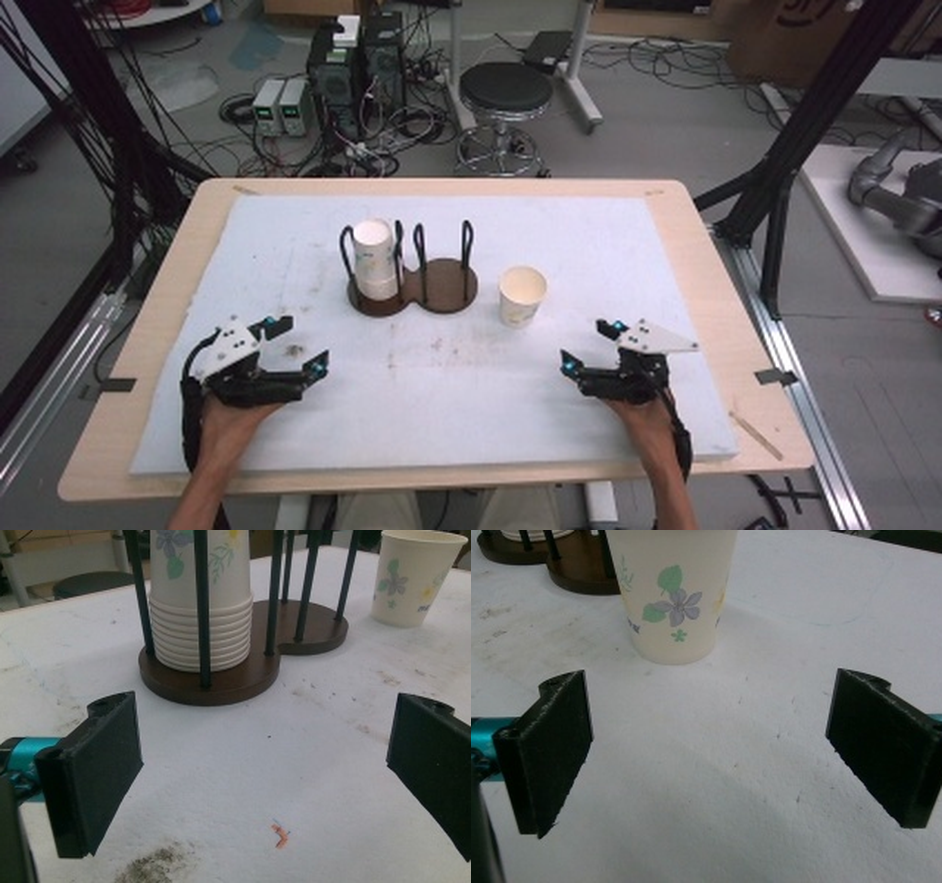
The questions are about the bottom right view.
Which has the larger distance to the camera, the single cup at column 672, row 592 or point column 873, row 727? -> The single cup at column 672, row 592
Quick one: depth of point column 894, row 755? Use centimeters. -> 8.3cm
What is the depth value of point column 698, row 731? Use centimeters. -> 15.5cm
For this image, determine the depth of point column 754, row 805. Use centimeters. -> 13.0cm
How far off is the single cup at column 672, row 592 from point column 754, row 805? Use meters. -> 0.105m
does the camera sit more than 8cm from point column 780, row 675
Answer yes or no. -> Yes
